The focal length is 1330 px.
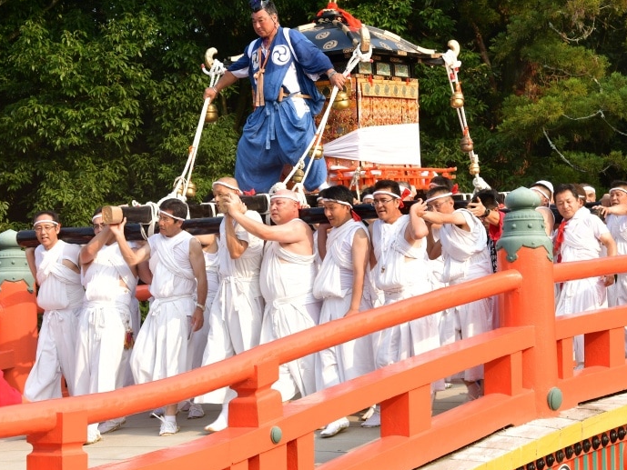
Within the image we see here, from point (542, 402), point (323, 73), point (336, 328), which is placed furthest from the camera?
point (323, 73)

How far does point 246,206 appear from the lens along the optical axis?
7.80m

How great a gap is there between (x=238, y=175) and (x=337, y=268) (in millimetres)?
2608

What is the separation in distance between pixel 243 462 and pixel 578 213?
4334 mm

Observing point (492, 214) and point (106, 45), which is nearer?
point (492, 214)

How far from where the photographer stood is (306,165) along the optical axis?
9646 millimetres

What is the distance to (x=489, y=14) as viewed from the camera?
2181 centimetres

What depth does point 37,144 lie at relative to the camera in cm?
1948

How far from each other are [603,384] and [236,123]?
46.5ft

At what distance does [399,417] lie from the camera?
5.97 meters

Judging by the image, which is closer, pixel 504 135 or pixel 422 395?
pixel 422 395

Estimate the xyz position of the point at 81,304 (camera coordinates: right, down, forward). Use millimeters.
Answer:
(-1484, 442, 8464)

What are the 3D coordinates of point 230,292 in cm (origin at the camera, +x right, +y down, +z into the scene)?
(-49, 34, 786)

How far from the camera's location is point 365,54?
1047 centimetres

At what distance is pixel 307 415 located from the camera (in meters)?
5.38

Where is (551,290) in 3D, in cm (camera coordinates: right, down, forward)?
(123, 29, 686)

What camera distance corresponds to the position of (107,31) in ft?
64.0

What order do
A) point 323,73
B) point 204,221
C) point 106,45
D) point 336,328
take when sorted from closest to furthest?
point 336,328
point 204,221
point 323,73
point 106,45

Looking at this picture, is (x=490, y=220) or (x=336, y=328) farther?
(x=490, y=220)

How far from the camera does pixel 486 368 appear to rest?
669 cm

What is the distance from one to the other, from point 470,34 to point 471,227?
15405 millimetres

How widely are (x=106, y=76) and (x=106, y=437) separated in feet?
39.6

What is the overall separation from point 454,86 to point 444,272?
4.16 m
